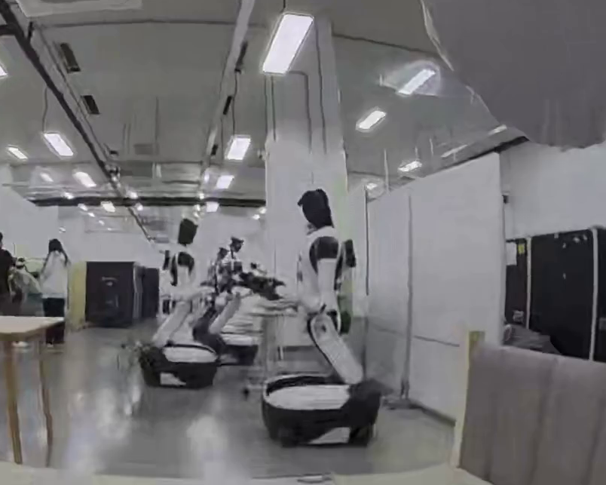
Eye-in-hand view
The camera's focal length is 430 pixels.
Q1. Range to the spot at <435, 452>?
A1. approximately 2.301 m

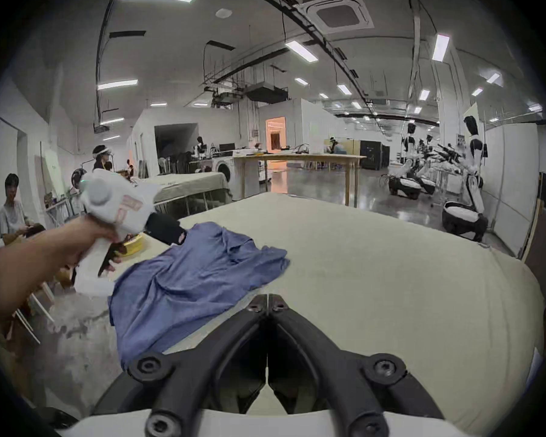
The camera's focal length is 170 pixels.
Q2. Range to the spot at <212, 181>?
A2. approximately 1.882 m

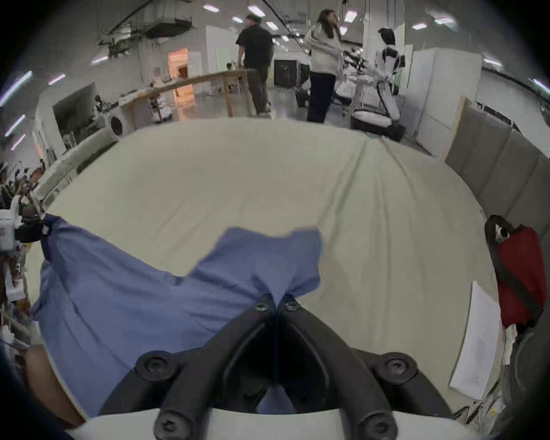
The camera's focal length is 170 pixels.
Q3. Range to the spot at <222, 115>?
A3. approximately 2.785 m

